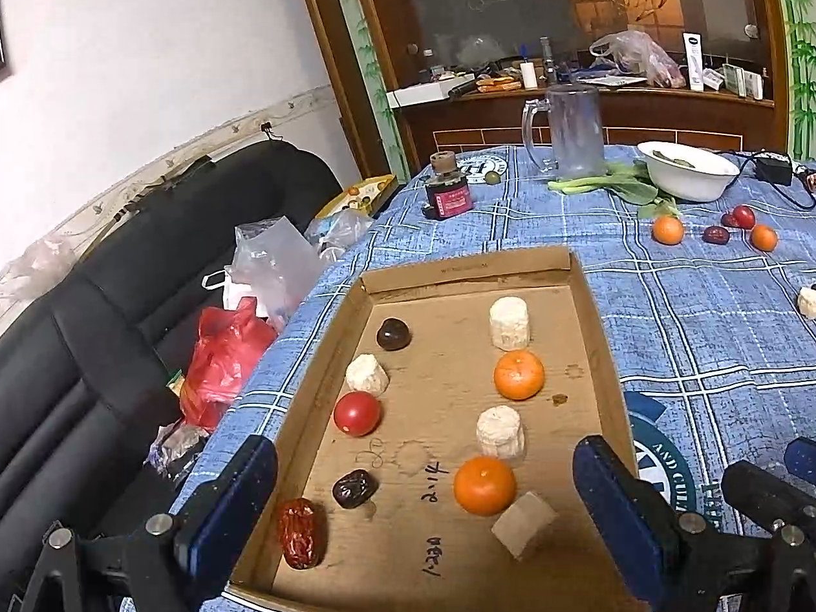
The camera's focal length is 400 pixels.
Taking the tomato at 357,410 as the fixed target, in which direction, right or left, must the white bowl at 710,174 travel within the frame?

left

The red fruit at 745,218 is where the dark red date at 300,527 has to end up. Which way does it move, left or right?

right

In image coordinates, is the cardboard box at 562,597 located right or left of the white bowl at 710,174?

left

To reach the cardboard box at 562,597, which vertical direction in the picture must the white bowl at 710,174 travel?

down

